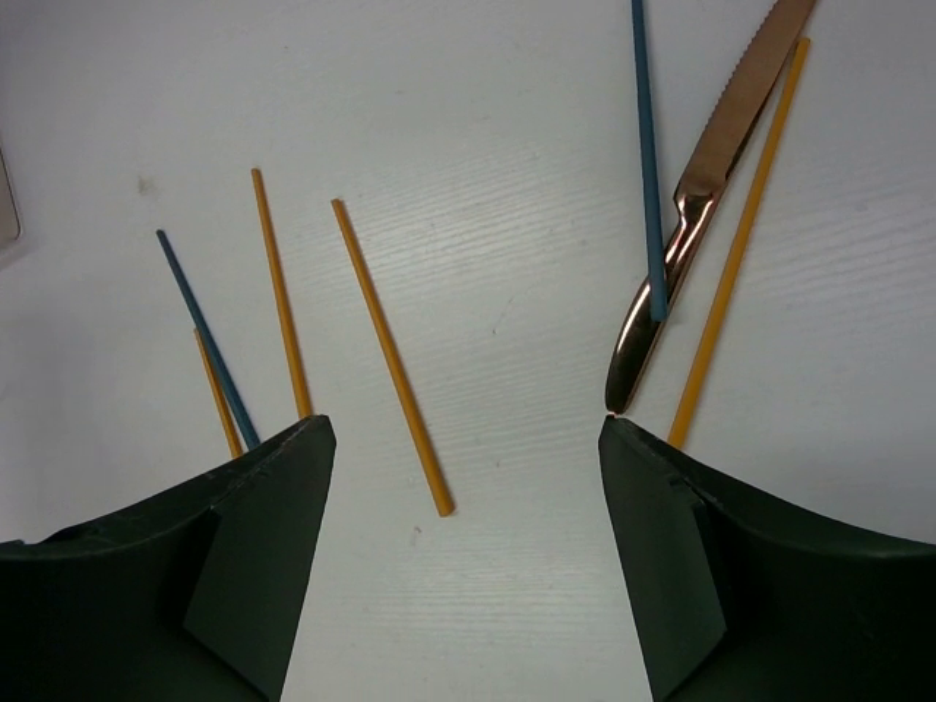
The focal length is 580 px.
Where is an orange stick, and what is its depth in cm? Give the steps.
Location: (414, 417)
Opposite edges: (335, 199), (448, 515)
Apparent size = sqrt((448 - 335)^2 + (515 - 199)^2) = 336 px
Physical size: about 18.6 cm
Depth = focal length * physical size / apparent size = 580 * 18.6 / 336 = 32.1 cm
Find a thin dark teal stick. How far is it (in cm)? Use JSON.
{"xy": [231, 395], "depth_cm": 36.5}
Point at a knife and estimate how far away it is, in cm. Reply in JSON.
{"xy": [729, 127], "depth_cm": 24.5}
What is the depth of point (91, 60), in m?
0.404
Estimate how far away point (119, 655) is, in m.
0.063
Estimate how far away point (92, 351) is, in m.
0.420
